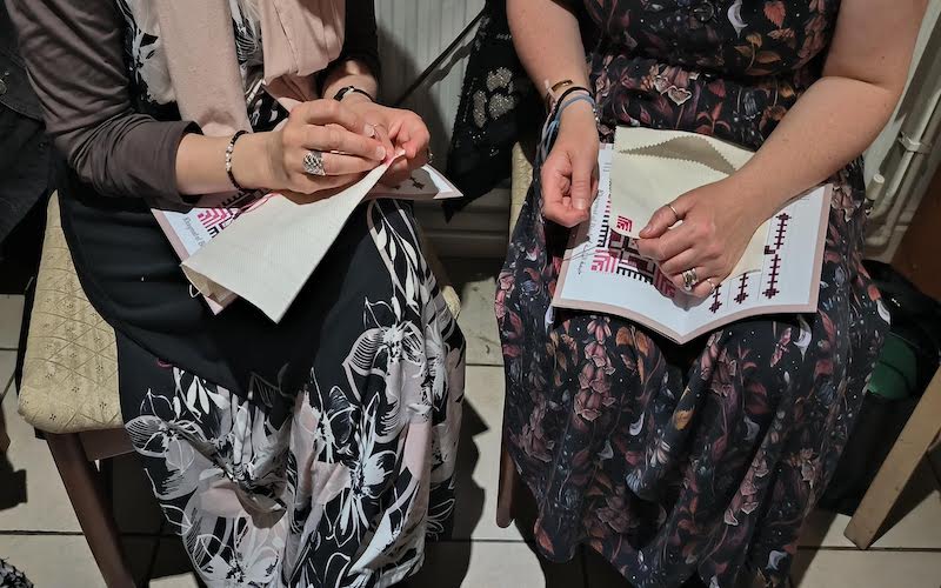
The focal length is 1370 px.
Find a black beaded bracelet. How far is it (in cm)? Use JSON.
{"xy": [229, 159], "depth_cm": 145.7}
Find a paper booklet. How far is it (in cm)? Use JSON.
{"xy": [273, 238], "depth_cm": 141.5}
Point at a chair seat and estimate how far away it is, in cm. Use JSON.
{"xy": [86, 346], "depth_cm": 153.6}
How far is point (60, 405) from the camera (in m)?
1.491
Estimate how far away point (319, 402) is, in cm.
149.4
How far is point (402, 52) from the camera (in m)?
1.876
